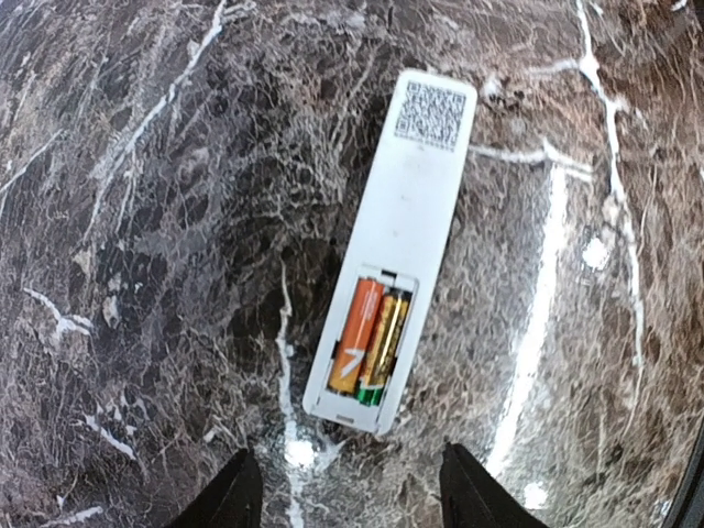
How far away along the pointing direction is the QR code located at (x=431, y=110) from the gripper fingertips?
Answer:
About 9.3 centimeters, forward only.
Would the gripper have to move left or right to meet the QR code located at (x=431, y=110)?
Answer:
Right, as far as I can tell.
